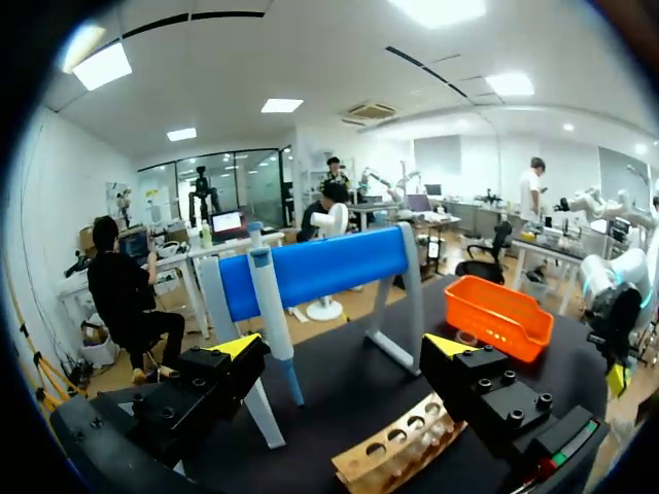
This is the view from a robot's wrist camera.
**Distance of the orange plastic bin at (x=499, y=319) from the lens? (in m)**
Approx. 0.356m

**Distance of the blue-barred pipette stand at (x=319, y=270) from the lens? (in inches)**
Approx. 10.4in

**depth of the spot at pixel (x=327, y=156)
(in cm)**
Approx. 451.4cm

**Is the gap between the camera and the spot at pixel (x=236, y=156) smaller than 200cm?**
No

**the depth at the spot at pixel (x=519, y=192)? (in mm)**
Approx. 3407mm

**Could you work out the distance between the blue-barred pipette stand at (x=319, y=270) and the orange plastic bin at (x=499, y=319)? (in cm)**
Approx. 38.8cm

